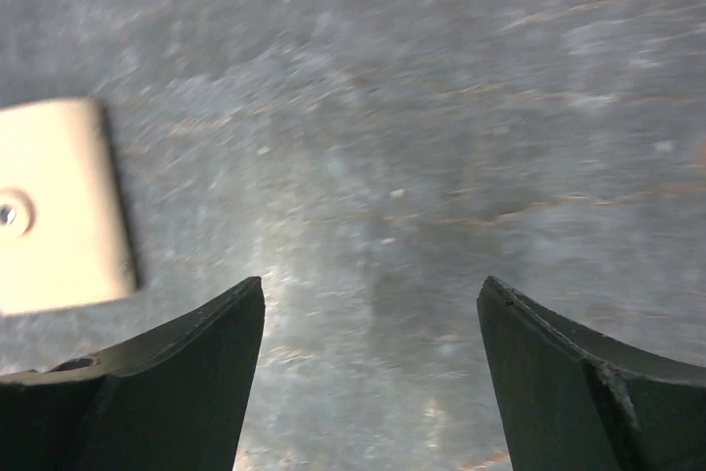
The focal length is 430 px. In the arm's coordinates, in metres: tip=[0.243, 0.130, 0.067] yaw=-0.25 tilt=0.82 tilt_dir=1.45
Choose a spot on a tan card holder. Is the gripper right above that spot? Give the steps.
Tan card holder: at (43, 206)
Where the gripper would land: (390, 260)
Error right in the image ≈ -0.177 m
Error up in the image ≈ 0.027 m
Image right, in the arm's axes = (cos(yaw), sin(yaw)) = (cos(-0.25), sin(-0.25)) = (0.969, -0.247)
Image up, in the arm's axes = (-sin(yaw), cos(yaw)) = (0.247, 0.969)
Move = error right · image right + error up · image up = -0.177 · (0.969, -0.247) + 0.027 · (0.247, 0.969) = (-0.165, 0.070) m
New position = tip + move = (0.243, 0.130) + (-0.165, 0.070) = (0.078, 0.200) m
Distance to move = √((-0.165)² + 0.070²) = 0.179 m
Lined up (within 0.02 m)? 0.179 ≥ 0.02, so no
